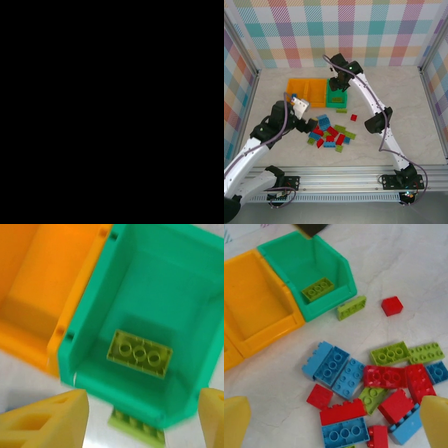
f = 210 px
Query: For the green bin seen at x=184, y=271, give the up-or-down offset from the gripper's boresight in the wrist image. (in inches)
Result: Target offset 0.6 inches up.
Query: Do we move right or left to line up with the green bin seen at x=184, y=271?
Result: My answer: right.
